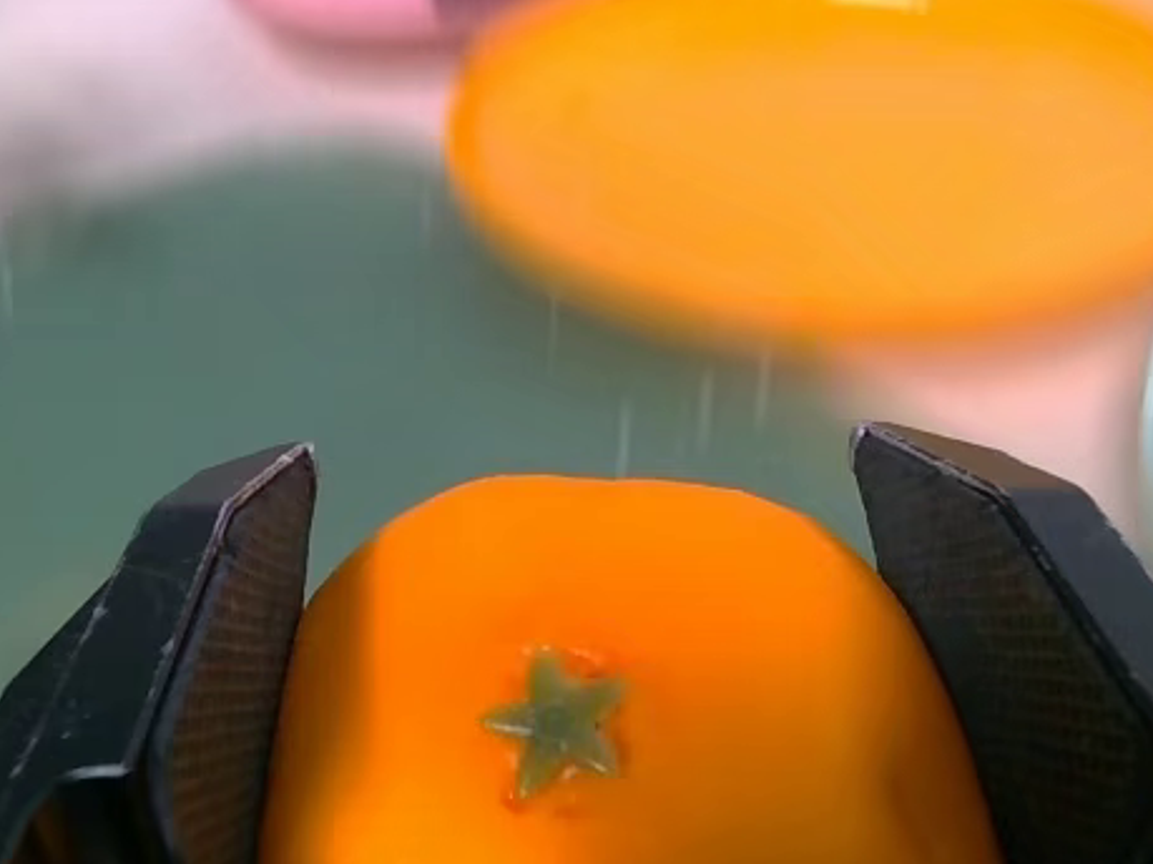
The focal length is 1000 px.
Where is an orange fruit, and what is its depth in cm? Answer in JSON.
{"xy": [749, 832], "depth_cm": 6.7}
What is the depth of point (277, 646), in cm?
8.3
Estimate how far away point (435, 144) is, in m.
0.307
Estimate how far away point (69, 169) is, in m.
0.332
